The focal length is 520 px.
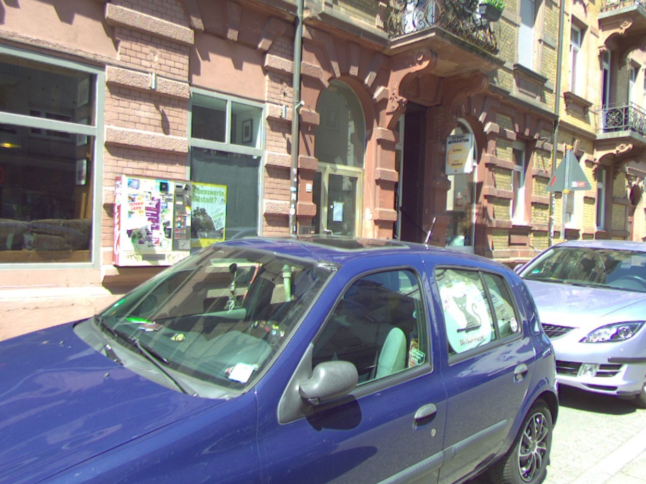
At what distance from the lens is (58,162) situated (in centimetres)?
595

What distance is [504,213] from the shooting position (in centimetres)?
1274

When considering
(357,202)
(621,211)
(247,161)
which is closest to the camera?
(247,161)

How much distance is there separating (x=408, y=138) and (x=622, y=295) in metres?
6.19

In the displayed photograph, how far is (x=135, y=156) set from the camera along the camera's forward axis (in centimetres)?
616

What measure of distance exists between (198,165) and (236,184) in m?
0.63

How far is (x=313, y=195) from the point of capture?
336 inches

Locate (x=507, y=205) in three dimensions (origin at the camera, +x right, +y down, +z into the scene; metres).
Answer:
(4.59, -0.88, 13.43)

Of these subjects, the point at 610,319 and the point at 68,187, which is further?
the point at 68,187

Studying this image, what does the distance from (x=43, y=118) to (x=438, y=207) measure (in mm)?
9174

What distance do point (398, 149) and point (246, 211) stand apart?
458cm

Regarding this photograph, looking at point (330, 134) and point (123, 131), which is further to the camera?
point (330, 134)

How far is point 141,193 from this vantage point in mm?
5926

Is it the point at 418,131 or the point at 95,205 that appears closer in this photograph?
the point at 95,205

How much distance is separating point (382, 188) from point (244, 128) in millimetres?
2932

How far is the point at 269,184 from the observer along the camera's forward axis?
766cm

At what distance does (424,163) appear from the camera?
1039 centimetres

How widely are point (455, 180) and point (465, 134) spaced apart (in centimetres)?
236

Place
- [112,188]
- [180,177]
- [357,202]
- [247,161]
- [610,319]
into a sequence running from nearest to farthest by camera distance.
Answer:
[610,319], [112,188], [180,177], [247,161], [357,202]

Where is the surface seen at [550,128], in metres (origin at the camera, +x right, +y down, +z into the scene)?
(6.01, -2.90, 14.31)

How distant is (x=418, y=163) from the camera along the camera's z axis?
10470 mm

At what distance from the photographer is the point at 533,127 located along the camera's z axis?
13617mm

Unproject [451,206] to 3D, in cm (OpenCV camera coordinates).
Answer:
(297, -79, 1236)
